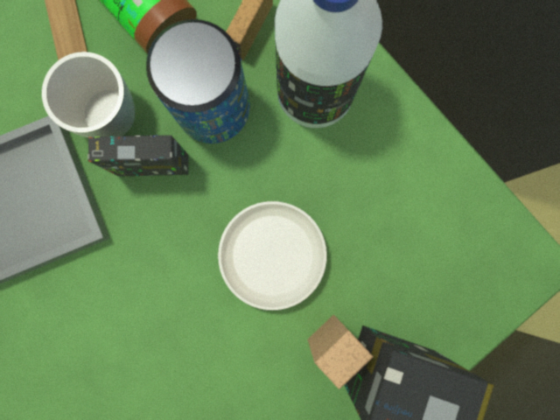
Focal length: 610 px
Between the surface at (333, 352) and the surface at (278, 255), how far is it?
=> 140 millimeters
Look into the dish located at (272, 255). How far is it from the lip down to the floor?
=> 18 millimeters
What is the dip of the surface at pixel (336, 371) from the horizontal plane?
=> 0°
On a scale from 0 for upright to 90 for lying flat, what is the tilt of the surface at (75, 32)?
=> 90°
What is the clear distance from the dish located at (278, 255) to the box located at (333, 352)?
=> 28 millimeters
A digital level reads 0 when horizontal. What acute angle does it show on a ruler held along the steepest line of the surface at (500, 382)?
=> 90°
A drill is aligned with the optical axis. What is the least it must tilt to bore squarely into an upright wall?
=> 85°
